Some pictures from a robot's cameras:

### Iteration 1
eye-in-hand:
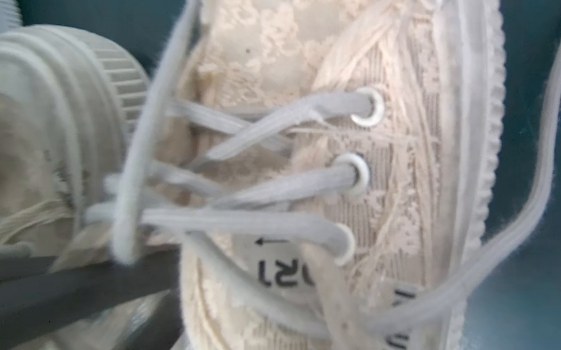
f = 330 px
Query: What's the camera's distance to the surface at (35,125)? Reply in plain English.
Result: Its depth is about 143 millimetres.

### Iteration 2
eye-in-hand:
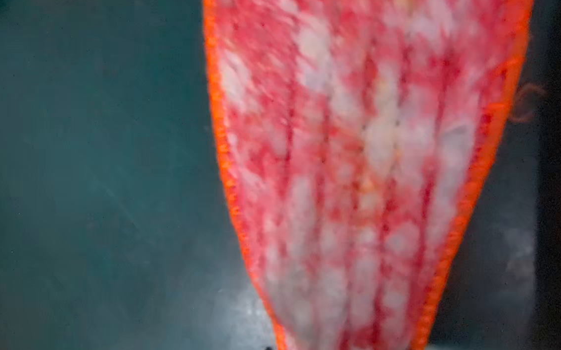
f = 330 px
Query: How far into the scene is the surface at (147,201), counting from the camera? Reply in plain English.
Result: 123 millimetres.
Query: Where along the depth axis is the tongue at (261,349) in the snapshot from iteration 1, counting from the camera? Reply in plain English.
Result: Its depth is about 85 millimetres.
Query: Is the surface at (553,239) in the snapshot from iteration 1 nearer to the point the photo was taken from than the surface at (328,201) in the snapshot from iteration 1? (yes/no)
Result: No.
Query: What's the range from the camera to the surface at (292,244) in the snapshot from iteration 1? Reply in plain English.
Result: Maybe 90 millimetres.
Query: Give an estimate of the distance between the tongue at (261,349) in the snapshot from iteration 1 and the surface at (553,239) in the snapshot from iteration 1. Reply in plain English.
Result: Around 127 millimetres.
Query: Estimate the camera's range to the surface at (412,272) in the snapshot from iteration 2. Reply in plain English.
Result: 79 millimetres.
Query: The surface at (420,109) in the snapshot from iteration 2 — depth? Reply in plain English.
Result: Close to 72 millimetres.
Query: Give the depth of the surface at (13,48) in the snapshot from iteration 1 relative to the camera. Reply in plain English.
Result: Depth: 146 millimetres.
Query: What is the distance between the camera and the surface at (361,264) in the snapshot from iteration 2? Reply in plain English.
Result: Close to 81 millimetres.
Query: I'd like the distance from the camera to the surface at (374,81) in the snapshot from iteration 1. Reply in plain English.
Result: It's about 98 millimetres away.
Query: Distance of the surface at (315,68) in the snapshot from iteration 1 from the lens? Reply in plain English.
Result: I'd say 113 millimetres.
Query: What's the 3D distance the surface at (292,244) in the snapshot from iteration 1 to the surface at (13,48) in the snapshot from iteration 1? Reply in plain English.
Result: Somewhere around 139 millimetres.
